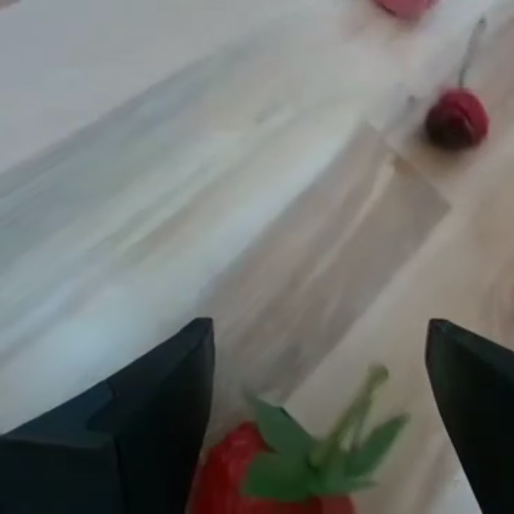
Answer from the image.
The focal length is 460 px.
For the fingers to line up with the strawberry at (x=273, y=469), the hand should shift 0.4in left.
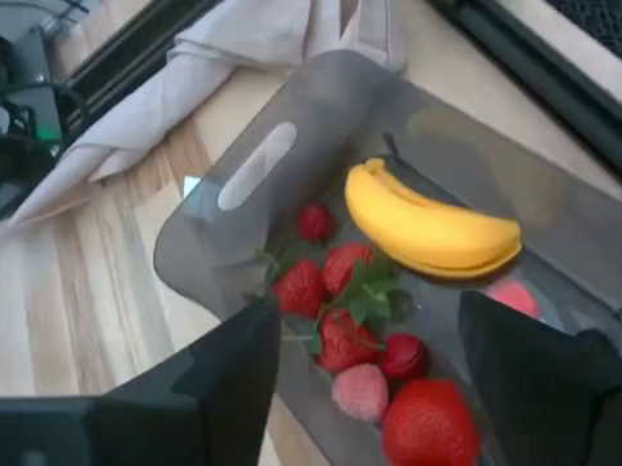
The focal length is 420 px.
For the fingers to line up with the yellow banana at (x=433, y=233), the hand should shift 1.5in right.
